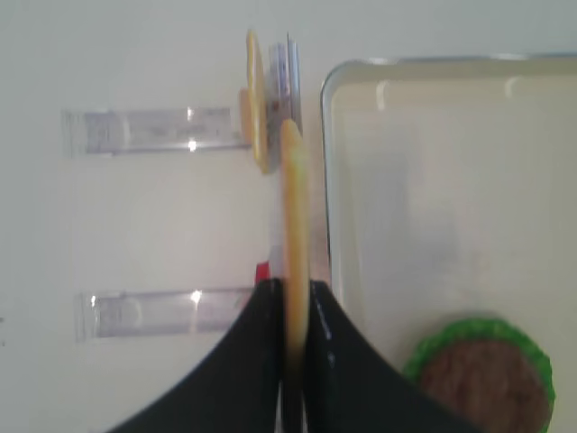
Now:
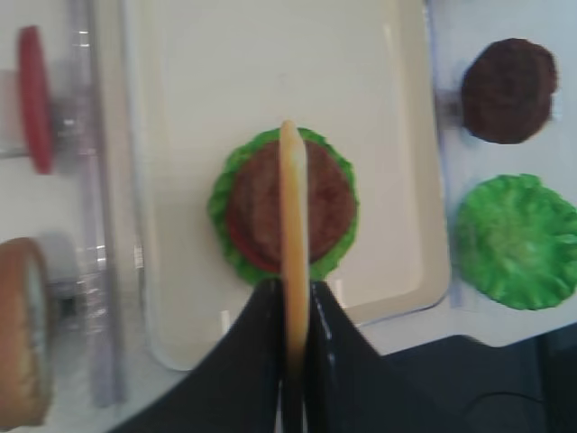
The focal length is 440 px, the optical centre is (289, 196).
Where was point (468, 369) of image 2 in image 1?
out of view
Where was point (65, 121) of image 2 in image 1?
hidden
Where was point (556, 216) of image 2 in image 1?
out of view
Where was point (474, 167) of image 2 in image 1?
out of view
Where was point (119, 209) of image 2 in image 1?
hidden
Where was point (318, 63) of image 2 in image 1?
[521, 233]
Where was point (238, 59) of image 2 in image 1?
[434, 233]
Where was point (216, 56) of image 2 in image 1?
[412, 231]
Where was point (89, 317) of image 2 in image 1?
out of view
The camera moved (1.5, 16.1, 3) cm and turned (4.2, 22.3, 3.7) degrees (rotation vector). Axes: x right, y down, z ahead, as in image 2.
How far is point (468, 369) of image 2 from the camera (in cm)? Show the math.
Match in image 1: out of view, so can't triangulate
Estimated depth ≈ 41.8 cm
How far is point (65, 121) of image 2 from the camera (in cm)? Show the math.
Match in image 1: hidden, so can't triangulate
Estimated depth ≈ 29.5 cm
